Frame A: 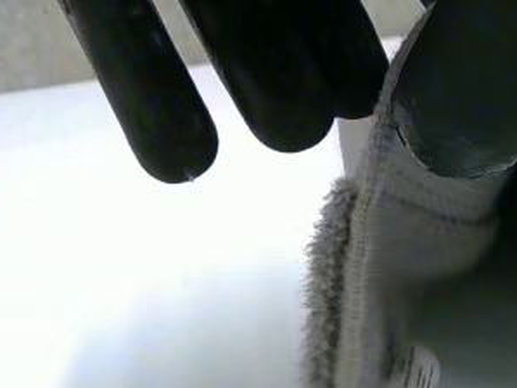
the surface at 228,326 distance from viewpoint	28 cm
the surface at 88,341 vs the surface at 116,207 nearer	the surface at 88,341
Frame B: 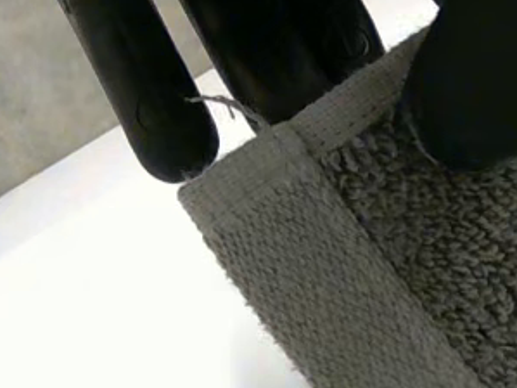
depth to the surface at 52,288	44 cm
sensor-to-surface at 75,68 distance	65 cm
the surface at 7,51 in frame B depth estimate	64 cm
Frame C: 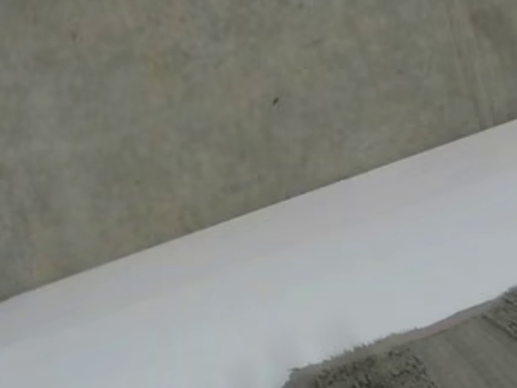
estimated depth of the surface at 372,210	57 cm
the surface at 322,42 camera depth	68 cm
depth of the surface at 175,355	43 cm
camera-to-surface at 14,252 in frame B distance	53 cm
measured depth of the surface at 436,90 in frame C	69 cm
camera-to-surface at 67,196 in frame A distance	42 cm
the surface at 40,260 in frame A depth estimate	35 cm
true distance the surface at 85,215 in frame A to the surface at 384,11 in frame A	38 cm
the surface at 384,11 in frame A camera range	65 cm
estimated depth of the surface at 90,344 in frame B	36 cm
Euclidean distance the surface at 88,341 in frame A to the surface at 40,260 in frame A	8 cm
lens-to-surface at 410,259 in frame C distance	44 cm
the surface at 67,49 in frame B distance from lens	64 cm
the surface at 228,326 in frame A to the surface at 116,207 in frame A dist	14 cm
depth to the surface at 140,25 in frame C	67 cm
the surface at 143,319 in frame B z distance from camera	36 cm
